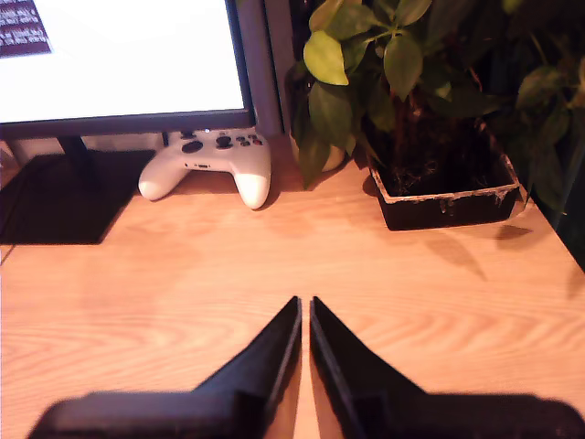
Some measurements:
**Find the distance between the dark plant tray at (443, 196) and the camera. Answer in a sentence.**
From where the picture was taken, the dark plant tray at (443, 196) is about 37.8 centimetres away.

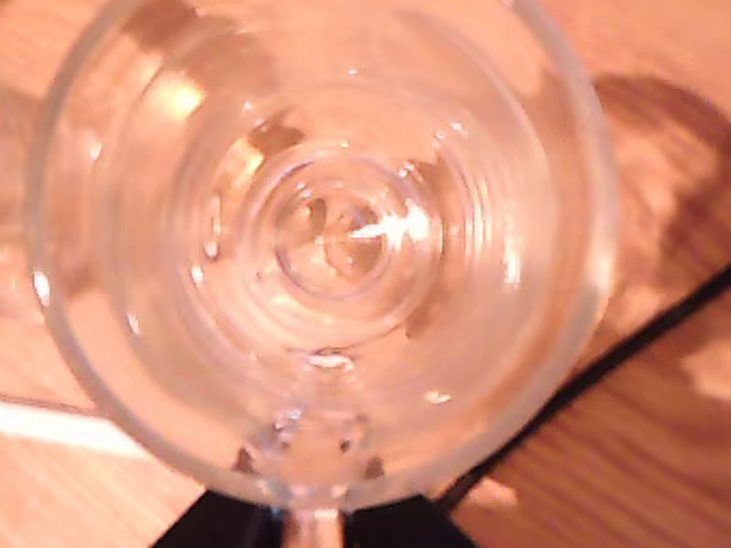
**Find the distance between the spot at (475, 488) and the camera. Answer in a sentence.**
From where the picture was taken, the spot at (475, 488) is about 22.9 centimetres away.

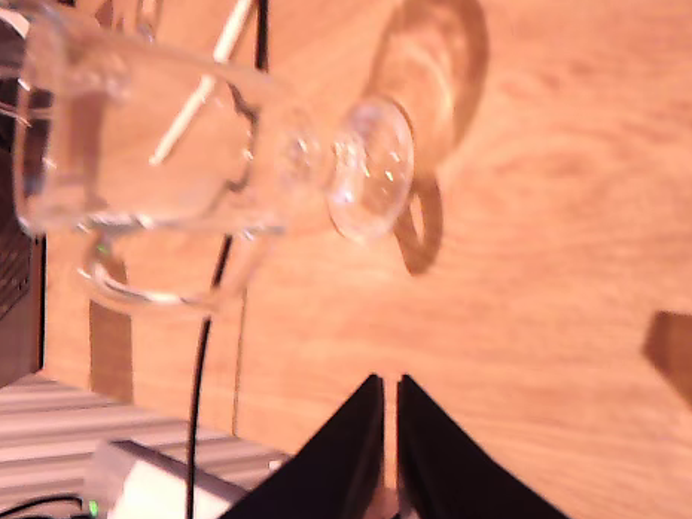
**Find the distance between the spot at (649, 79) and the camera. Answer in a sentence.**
From where the picture was taken, the spot at (649, 79) is about 15.8 centimetres away.

